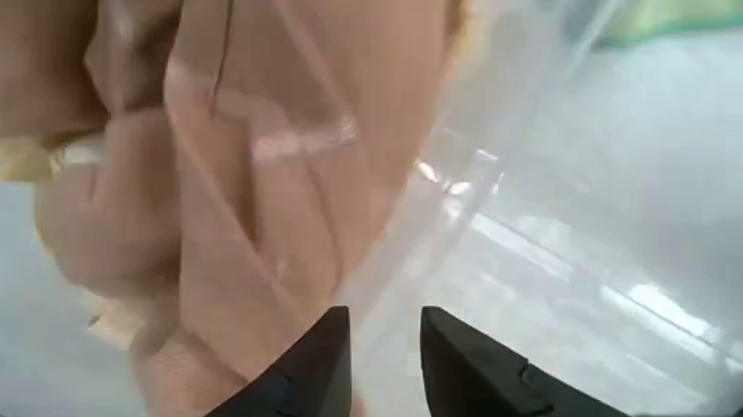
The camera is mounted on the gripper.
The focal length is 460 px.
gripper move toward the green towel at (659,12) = 16.3 centimetres right, then 8.8 centimetres up, then 18.8 centimetres forward
